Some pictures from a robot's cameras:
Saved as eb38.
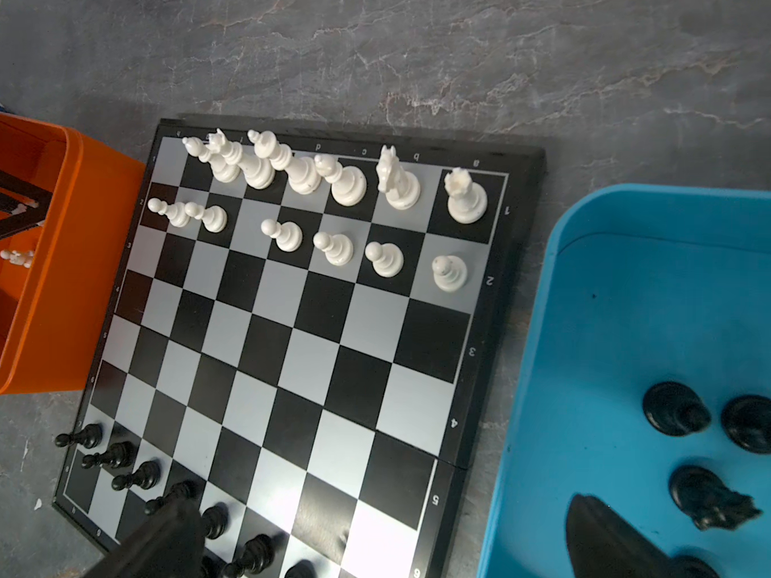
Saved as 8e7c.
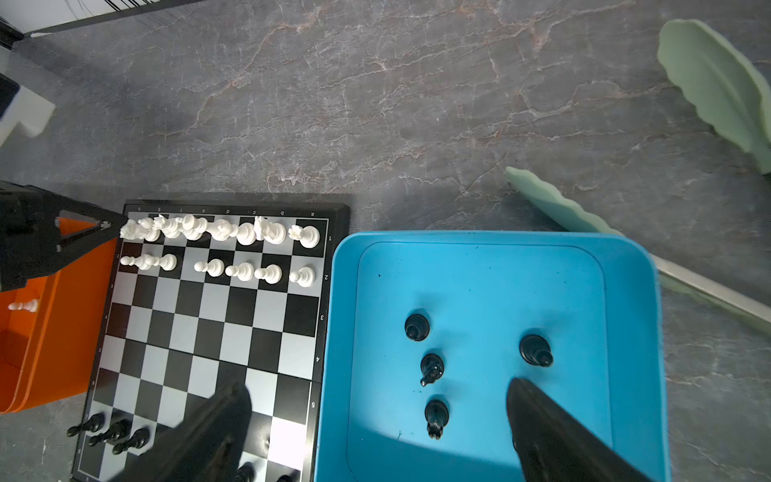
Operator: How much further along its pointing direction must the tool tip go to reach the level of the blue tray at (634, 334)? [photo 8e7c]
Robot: I'd say 4.9 centimeters.
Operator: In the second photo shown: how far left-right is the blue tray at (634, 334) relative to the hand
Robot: About 14.5 centimeters to the right, I think.
